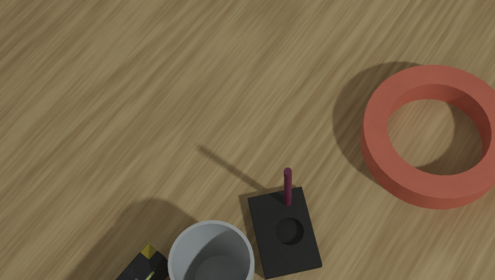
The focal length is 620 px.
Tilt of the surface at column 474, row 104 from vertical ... 1 degree
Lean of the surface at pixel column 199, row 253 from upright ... 16 degrees
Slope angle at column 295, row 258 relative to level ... 0 degrees
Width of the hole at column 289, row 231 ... 2cm
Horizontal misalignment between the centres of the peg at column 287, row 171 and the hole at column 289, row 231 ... 2cm
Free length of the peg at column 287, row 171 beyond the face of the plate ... 6cm
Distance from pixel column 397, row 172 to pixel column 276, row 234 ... 10cm
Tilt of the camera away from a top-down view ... 25 degrees
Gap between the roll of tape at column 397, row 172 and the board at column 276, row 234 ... 5cm
